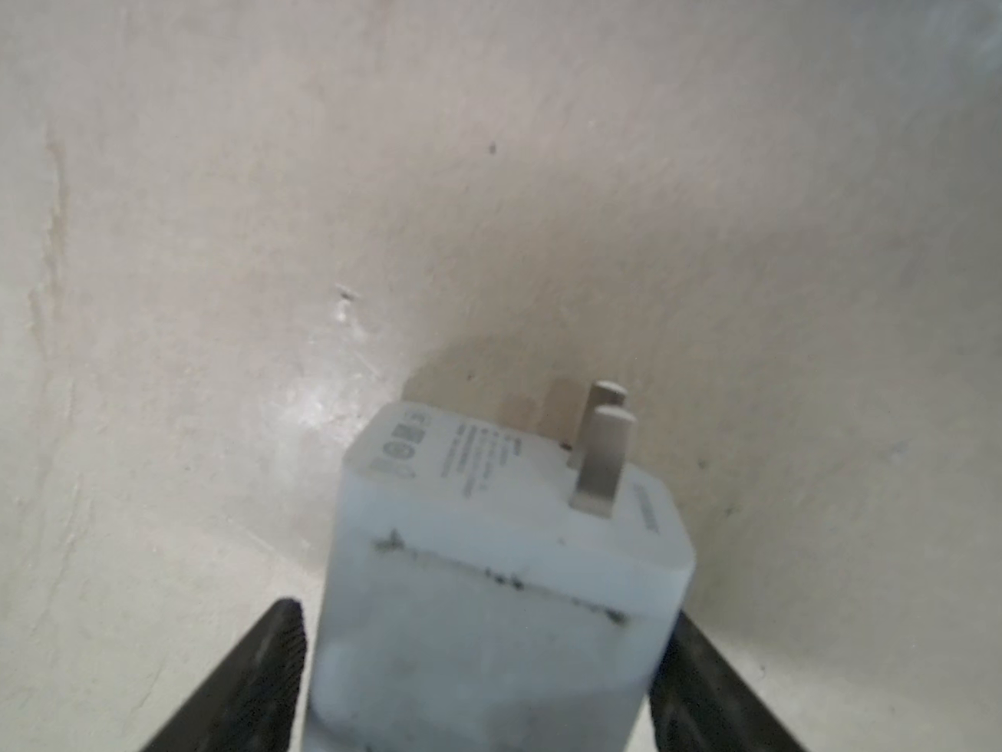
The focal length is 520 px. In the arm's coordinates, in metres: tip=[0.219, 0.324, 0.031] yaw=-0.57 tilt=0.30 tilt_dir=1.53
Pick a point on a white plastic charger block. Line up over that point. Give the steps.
White plastic charger block: at (505, 592)
Spot straight below the gripper: (468, 638)
Gap right in the image ≈ 0.007 m
Gap up in the image ≈ 0.020 m
Image right, in the arm's axes = (cos(yaw), sin(yaw)) = (cos(-0.57), sin(-0.57)) = (0.842, -0.540)
Image up, in the arm's axes = (-sin(yaw), cos(yaw)) = (0.540, 0.842)
Move = gap right × image right + gap up × image up = 0.007 × (0.842, -0.540) + 0.020 × (0.540, 0.842) = (0.017, 0.013) m
Goal = tip + move = (0.219, 0.324) + (0.017, 0.013) = (0.236, 0.337) m
Length of the move = √(0.017² + 0.013²) = 0.021 m
Already lined up (within 0.02 m)? 0.021 ≥ 0.02, so no
